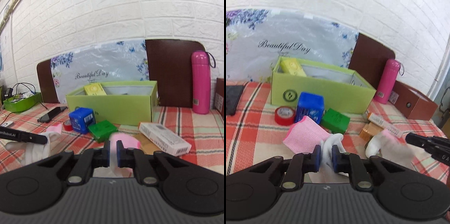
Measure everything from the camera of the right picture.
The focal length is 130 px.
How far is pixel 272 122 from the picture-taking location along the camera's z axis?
247 millimetres

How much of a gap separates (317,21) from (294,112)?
0.30 metres

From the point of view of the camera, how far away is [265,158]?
0.18 metres

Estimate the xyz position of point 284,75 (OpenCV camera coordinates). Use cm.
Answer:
(-11.5, -8.1, 25.5)

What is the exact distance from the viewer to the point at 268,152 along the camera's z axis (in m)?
0.19

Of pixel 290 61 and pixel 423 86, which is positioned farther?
pixel 423 86

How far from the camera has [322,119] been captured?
11.26 inches

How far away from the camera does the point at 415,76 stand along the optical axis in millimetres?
646

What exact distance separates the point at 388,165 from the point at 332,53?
417 mm

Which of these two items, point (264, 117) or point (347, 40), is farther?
point (347, 40)

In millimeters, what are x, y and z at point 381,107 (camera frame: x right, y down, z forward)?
(178, -19, 502)

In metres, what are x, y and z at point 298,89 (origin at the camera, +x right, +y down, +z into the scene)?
(-0.090, -0.054, 0.286)

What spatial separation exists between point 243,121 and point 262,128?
47 mm

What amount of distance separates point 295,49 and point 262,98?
194 mm

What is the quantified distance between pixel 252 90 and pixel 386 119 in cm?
45.2

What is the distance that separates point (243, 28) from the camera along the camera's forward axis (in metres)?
0.26

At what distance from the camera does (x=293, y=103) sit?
0.30 m

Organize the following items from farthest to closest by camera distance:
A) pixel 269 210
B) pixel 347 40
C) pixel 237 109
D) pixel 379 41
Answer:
pixel 379 41
pixel 347 40
pixel 237 109
pixel 269 210

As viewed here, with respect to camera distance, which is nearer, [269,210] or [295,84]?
[269,210]

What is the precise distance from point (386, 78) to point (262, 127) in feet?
1.58

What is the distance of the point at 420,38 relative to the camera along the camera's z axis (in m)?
0.50

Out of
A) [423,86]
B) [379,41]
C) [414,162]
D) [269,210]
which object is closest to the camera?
[269,210]

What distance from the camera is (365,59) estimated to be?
47.1 cm
